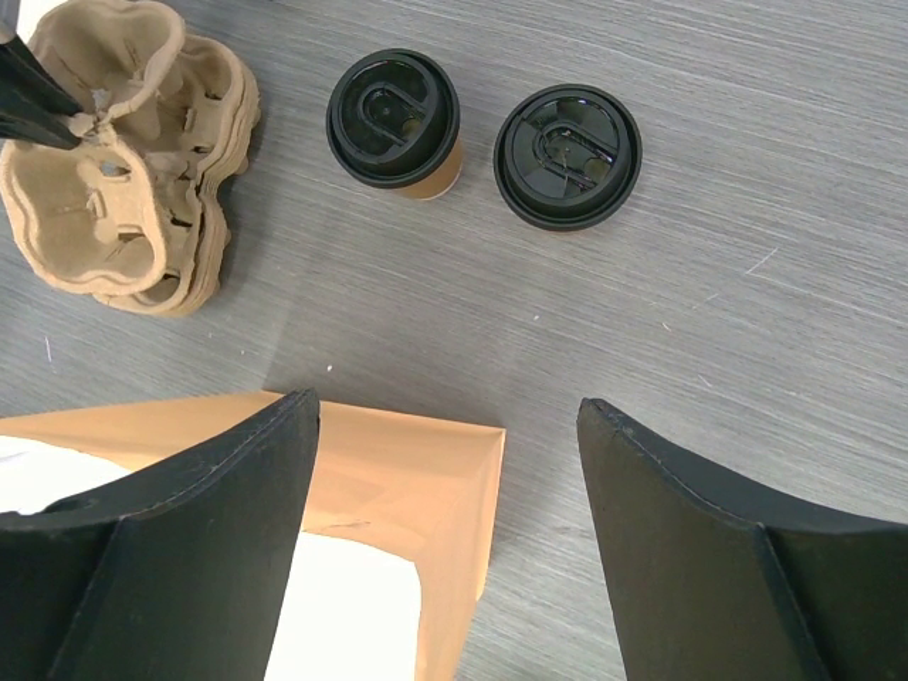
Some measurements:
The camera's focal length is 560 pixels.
| fingertip-to-brown paper bag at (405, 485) lateral offset (centimetres; positive means left) | 1.9 |
| the brown paper bag offset from the jaw tips along pointing direction (centimetres) | 2.4 |
| the black-lidded coffee cup at (392, 124) along-axis offset from fingertips (centimetres) | 24.7 |
